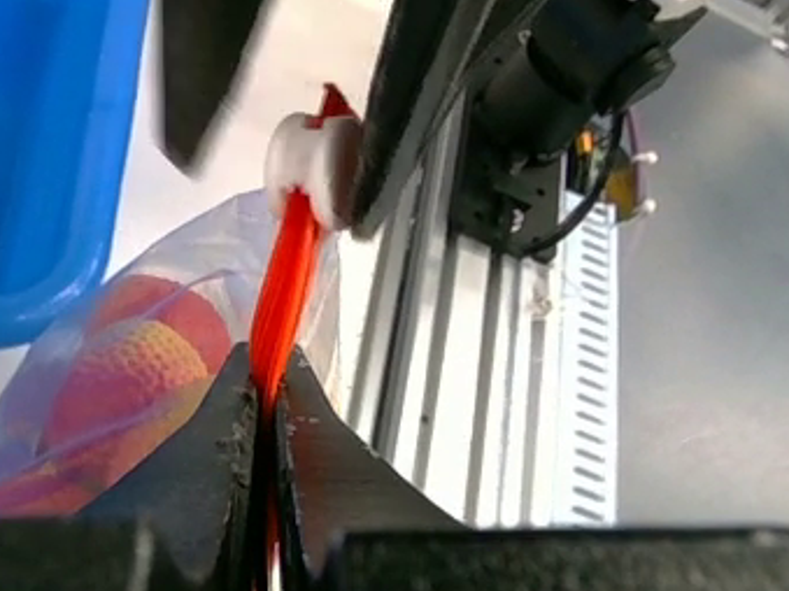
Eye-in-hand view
Fingertips: closer than 0.01 metres to the zipper at (285, 273)? (Y/N)
N.
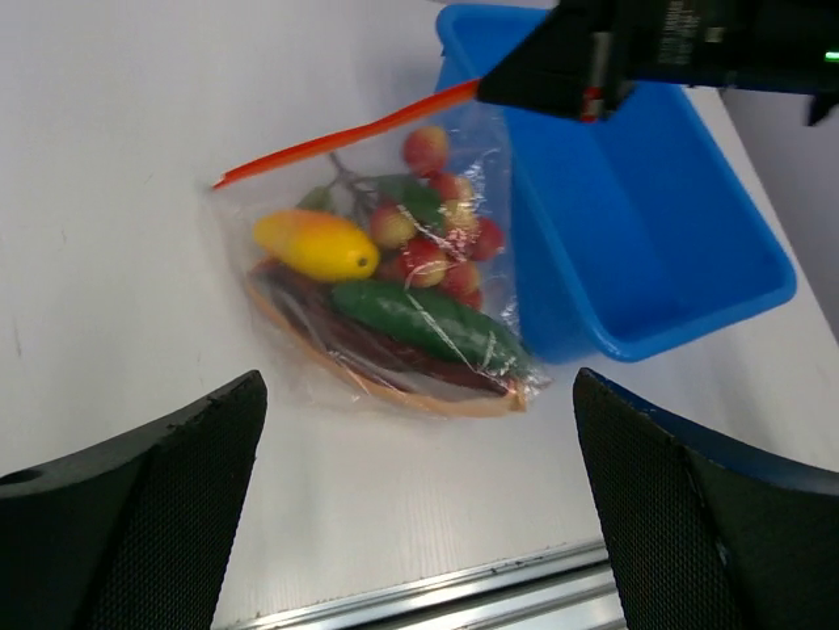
Fingertips: closer than 0.4 metres to the bag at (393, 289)? (Y/N)
Y.
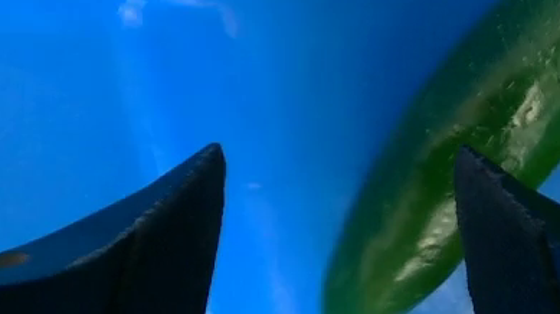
Fingertips: closer than 0.1 metres to the cucumber at (520, 104)? (Y/N)
Y.
